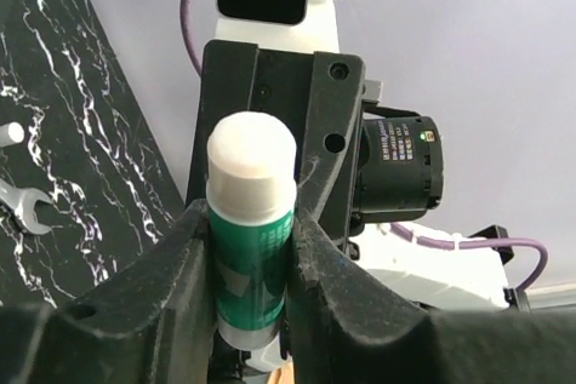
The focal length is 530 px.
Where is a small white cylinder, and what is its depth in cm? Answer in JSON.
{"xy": [9, 135], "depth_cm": 50.0}
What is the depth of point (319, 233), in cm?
11.3
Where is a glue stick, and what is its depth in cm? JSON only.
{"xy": [251, 144], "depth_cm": 10.3}
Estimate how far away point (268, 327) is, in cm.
14.4
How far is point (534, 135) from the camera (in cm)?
74.2
